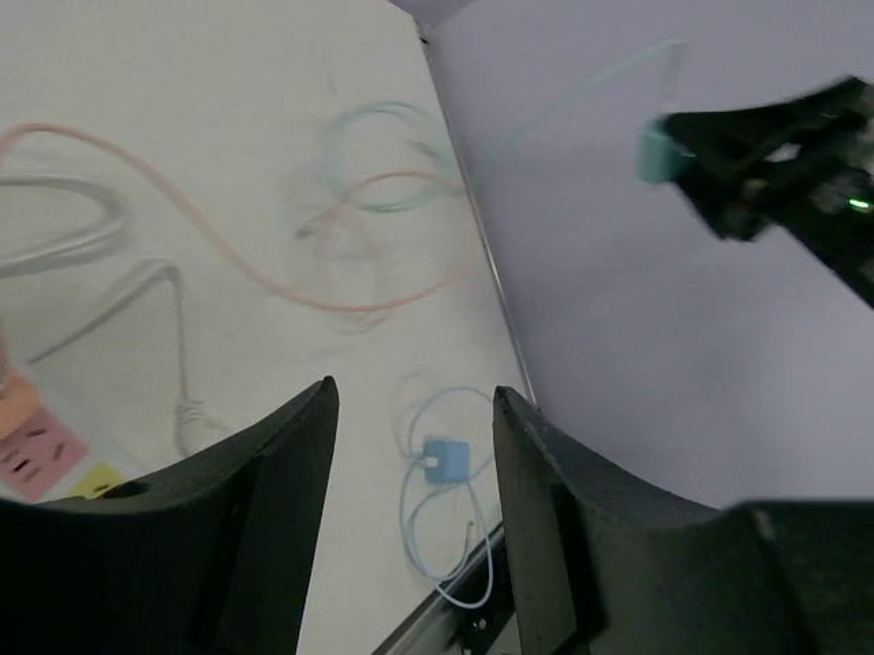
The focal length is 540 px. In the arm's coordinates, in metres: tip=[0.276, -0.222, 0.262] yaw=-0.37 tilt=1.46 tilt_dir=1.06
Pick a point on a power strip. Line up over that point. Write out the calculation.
Power strip: at (56, 457)
Spot straight below the gripper: (47, 496)
Offset right in the picture ≈ -0.013 m
Offset up in the picture ≈ 0.012 m
Picture right, in the arm's axes = (cos(yaw), sin(yaw)) = (cos(-0.37), sin(-0.37)) = (0.932, -0.362)
Picture up, in the arm's axes = (-sin(yaw), cos(yaw)) = (0.362, 0.932)
Move = offset right × picture right + offset up × picture up = -0.013 × (0.932, -0.362) + 0.012 × (0.362, 0.932) = (-0.008, 0.016) m
Goal = tip + move = (0.276, -0.222) + (-0.008, 0.016) = (0.268, -0.206) m
Length of the move = √((-0.008)² + 0.016²) = 0.018 m
Lined up before moving (within 0.02 m)? 0.018 < 0.02, so yes
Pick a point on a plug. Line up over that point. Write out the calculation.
Plug: at (447, 456)
Spot straight below the gripper: (47, 496)
Offset right in the picture ≈ 0.324 m
Offset up in the picture ≈ 0.097 m
Picture right, in the arm's axes = (cos(yaw), sin(yaw)) = (cos(-0.37), sin(-0.37)) = (0.932, -0.362)
Picture up, in the arm's axes = (-sin(yaw), cos(yaw)) = (0.362, 0.932)
Move = offset right × picture right + offset up × picture up = 0.324 × (0.932, -0.362) + 0.097 × (0.362, 0.932) = (0.337, -0.027) m
Goal = tip + move = (0.276, -0.222) + (0.337, -0.027) = (0.613, -0.249) m
Length of the move = √(0.337² + (-0.027)²) = 0.338 m
Lined up before moving (within 0.02 m)? 0.338 ≥ 0.02, so no
